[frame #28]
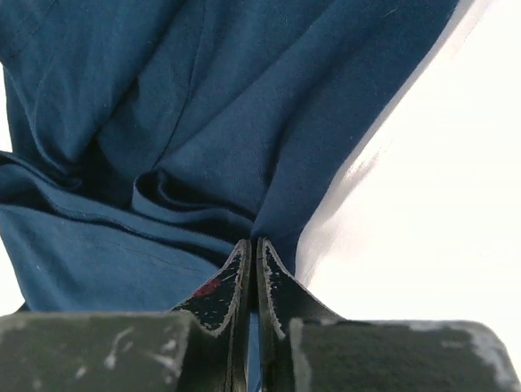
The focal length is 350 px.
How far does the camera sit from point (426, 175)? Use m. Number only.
0.117
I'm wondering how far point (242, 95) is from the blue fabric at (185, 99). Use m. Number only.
0.031
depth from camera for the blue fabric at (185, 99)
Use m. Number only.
0.152
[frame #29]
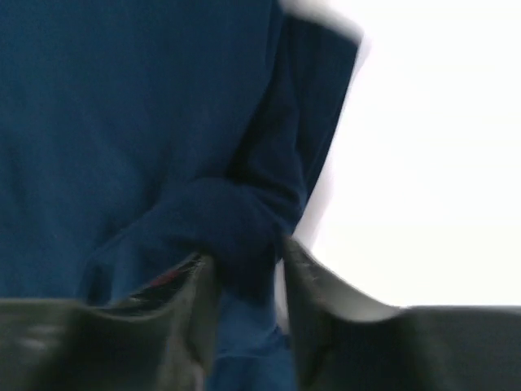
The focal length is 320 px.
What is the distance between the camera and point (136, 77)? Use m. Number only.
0.149
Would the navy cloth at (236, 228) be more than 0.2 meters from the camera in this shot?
No
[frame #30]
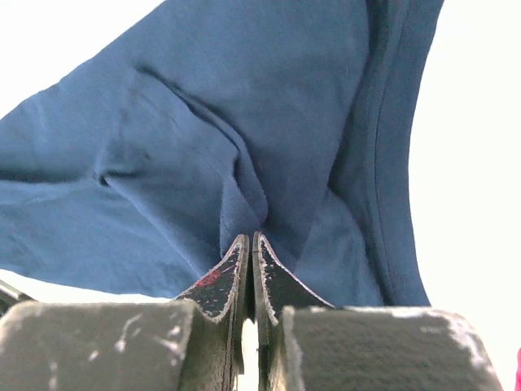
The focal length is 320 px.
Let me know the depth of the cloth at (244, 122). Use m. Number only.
0.175
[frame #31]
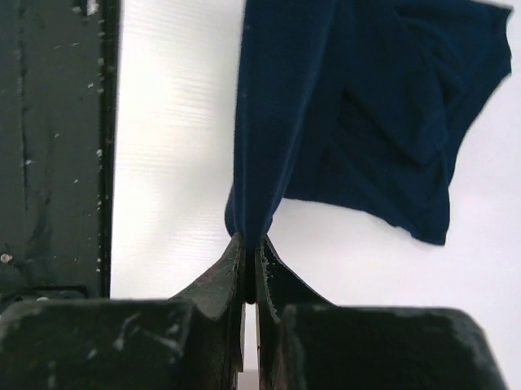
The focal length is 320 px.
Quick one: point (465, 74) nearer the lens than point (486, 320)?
Yes
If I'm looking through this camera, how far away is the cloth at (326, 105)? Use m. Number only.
0.299
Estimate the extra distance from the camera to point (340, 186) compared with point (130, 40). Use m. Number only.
0.051
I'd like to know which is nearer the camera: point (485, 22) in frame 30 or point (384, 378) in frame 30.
point (384, 378) in frame 30
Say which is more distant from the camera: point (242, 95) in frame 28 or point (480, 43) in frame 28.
point (242, 95) in frame 28
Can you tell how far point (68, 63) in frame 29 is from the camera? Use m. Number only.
0.150
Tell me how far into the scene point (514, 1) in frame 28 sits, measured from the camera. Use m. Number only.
0.093
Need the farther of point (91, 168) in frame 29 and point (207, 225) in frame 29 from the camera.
point (91, 168) in frame 29
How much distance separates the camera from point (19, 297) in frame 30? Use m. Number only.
0.496
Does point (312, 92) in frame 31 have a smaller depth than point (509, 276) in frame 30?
No
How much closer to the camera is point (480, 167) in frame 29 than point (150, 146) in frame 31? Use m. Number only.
0.123
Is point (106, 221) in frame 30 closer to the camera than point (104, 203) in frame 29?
No
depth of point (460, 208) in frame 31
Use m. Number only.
0.358
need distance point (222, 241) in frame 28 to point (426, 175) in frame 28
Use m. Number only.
0.088
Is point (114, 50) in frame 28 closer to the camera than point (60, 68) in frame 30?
Yes
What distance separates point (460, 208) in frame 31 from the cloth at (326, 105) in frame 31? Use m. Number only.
0.201
